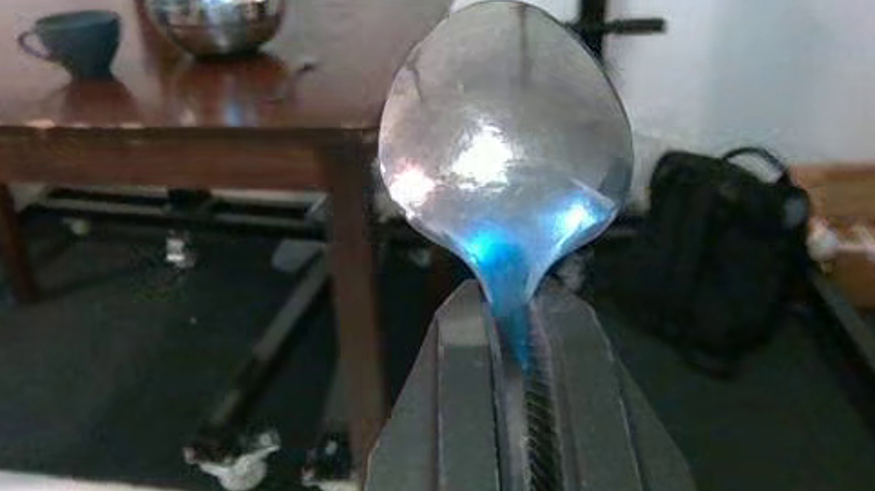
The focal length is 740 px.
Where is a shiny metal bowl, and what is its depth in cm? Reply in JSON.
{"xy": [232, 17], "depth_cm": 80.9}
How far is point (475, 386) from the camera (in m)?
0.081
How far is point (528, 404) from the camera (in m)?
0.080
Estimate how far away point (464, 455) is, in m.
0.074
